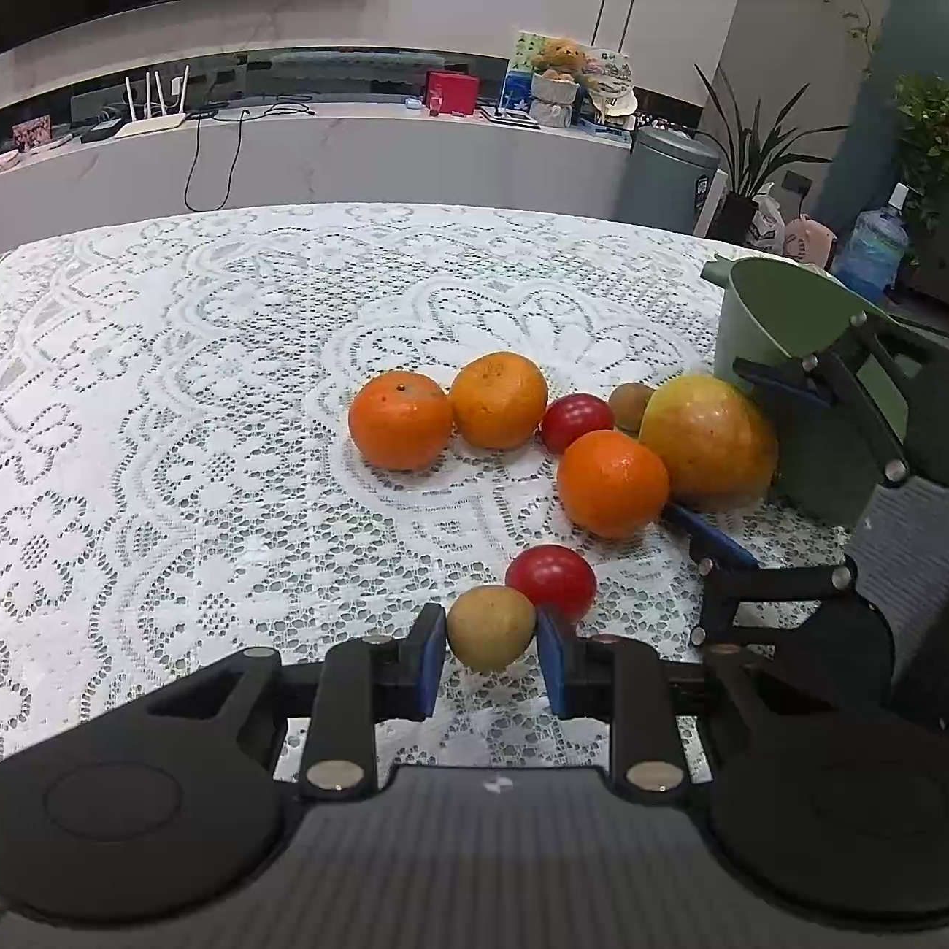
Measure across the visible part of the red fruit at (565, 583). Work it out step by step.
Real size ≈ 3.2 cm
Opposite edges: (514, 559), (594, 597)
Size in the image = √((594 − 514)² + (597 − 559)²) = 89 px
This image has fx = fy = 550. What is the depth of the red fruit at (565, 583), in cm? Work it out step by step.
Depth = focal length × real size / size in the image = 550 × 3.2 / 89 = 19.8 cm
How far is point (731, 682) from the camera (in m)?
0.09
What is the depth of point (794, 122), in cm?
157.8
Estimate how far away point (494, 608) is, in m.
0.15
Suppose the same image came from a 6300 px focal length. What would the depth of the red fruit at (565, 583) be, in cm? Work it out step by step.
Depth = focal length × real size / size in the image = 6300 × 3.2 / 89 = 226.5 cm
